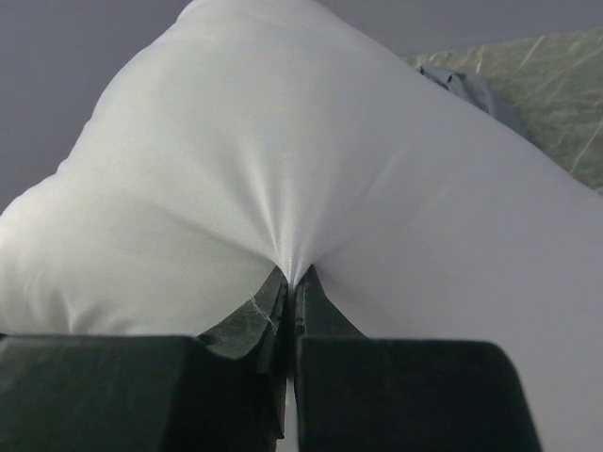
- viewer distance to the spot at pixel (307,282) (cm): 11.5
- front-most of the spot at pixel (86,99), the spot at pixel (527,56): spot at pixel (527,56)
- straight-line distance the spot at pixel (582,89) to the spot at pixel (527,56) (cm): 11.2
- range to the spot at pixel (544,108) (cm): 52.5
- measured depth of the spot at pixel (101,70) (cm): 73.0
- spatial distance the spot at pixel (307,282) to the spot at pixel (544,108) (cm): 56.2
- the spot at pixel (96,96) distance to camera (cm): 73.3
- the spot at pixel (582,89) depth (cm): 50.1
